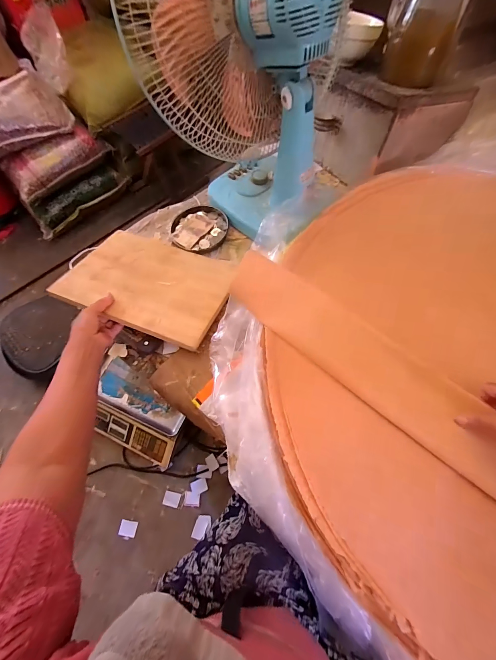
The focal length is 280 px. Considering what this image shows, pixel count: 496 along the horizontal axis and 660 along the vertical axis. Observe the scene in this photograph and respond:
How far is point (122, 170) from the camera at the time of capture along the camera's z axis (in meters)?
1.35

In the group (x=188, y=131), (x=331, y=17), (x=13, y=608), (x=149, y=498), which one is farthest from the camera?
(x=149, y=498)

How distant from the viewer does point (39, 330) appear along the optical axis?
96.6cm

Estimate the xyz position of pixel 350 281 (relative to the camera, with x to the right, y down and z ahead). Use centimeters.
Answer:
(21.0, -9.9, 58.0)

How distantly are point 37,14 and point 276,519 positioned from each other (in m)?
1.85

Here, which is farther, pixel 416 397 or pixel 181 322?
pixel 181 322

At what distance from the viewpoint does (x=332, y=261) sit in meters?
0.59

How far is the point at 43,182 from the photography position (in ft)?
3.72

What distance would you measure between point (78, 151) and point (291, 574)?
153.7cm

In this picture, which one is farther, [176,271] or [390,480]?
[176,271]

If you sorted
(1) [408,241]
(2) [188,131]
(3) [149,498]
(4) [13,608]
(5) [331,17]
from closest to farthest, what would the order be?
(4) [13,608] → (5) [331,17] → (2) [188,131] → (1) [408,241] → (3) [149,498]

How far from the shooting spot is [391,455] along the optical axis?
41.2 centimetres

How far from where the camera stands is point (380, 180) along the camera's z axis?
58.7cm

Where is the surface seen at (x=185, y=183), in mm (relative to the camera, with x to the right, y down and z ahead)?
(-316, -746, 1418)

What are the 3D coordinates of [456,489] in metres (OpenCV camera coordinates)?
(0.287, 0.219, 0.398)

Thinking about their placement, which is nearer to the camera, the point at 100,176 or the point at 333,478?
the point at 333,478

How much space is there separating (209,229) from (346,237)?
0.30 meters

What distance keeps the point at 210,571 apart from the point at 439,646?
292mm

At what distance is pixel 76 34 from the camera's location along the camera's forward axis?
4.523 feet

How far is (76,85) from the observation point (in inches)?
41.66

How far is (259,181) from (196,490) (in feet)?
2.83

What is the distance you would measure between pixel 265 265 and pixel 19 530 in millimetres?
436

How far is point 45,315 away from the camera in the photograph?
0.98m
